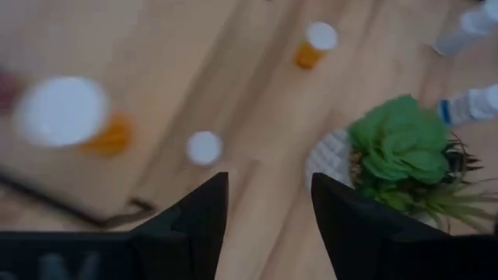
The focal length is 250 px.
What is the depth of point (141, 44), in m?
0.238
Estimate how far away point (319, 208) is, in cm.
9.6
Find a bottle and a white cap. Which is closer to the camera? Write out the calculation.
Bottle: at (471, 107), depth ≈ 38.6 cm
White cap: at (63, 109), depth ≈ 15.2 cm
Depths: 15.2 < 38.6
Closer to the camera: white cap
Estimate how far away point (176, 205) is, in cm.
7.3
